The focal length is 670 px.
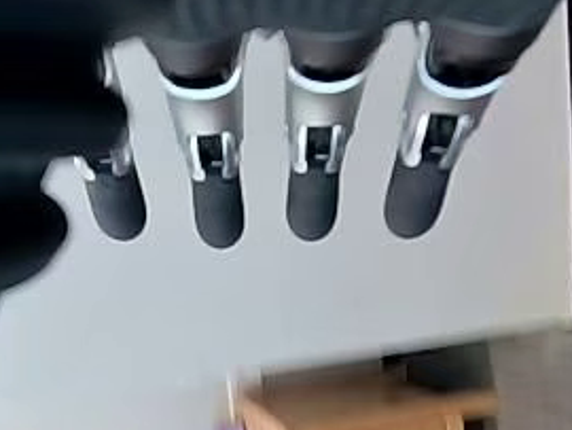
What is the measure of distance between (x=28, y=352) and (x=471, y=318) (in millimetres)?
568

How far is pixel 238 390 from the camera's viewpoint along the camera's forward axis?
4.289ft

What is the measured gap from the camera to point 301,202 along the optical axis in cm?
17.9

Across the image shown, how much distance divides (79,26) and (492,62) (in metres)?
0.081

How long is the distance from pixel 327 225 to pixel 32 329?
1.995 feet

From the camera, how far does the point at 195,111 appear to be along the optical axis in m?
0.150

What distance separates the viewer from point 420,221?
0.576 feet

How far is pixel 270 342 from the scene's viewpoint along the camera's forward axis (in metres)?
0.808

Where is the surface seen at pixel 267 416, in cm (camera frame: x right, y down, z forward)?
(-2.9, 34.8, 113.3)

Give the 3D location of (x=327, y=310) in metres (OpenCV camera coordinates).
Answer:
(0.051, 0.118, 0.837)

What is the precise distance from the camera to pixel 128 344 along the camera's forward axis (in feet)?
2.442

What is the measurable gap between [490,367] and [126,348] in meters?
0.730

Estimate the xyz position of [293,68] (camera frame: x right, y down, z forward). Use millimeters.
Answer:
(1, -29, 146)

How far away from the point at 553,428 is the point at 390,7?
44.11 inches

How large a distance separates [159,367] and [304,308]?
0.193 metres

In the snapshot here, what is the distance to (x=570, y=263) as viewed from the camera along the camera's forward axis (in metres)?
0.966

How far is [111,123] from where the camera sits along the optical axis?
0.263ft

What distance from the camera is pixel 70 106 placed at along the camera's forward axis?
0.074 meters
